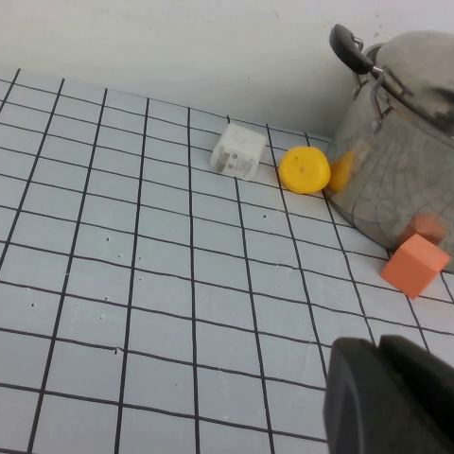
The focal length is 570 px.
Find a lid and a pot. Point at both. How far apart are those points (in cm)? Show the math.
Lid: pixel (417, 61), depth ≈ 49.3 cm
Pot: pixel (392, 148), depth ≈ 49.3 cm
Offset in the image plane ≈ 7.8 cm
Depth offset = 49.3 − 49.3 = 0.0 cm
Straight-line distance = √(offset in the image plane² + depth offset²) = √(7.8² + 0.0²) = 7.8 cm
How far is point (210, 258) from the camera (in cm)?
45.7
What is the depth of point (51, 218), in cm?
44.5
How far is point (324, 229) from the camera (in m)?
0.531
